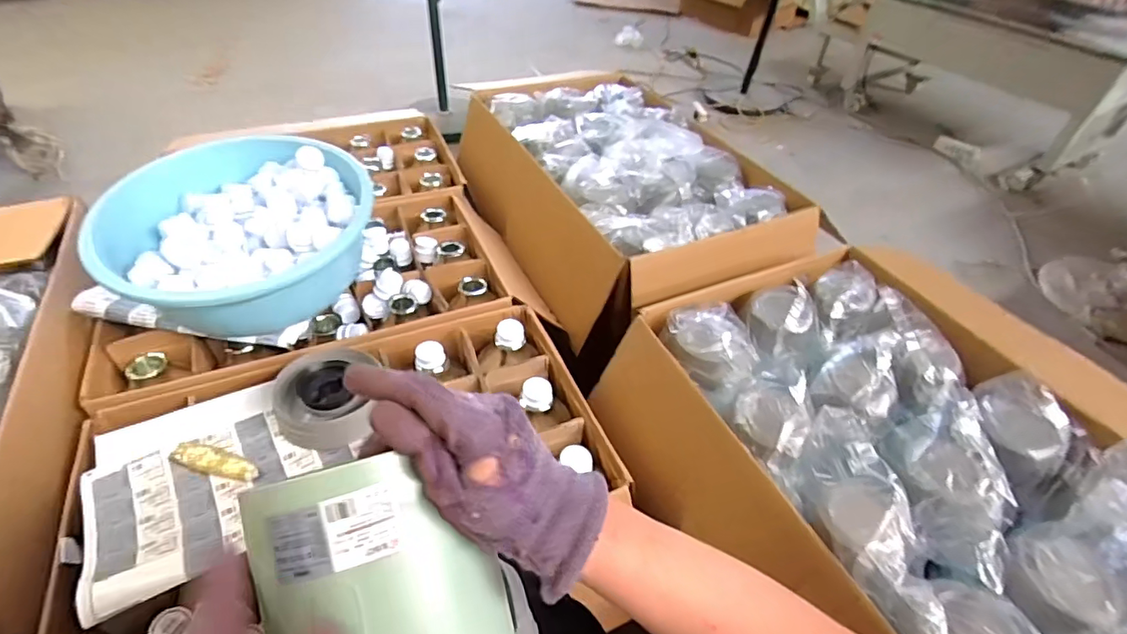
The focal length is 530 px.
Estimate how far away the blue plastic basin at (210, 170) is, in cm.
81.9
